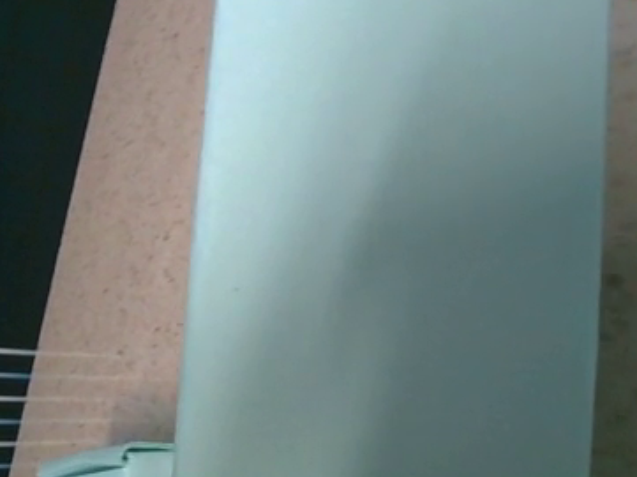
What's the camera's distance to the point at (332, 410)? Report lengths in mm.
The depth is 64mm.
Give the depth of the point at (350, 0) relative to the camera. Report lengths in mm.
That's 68mm.
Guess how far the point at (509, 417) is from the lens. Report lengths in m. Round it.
0.06m from the camera.
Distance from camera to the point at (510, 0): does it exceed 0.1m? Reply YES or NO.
NO.
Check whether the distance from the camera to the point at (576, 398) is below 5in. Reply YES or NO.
YES.
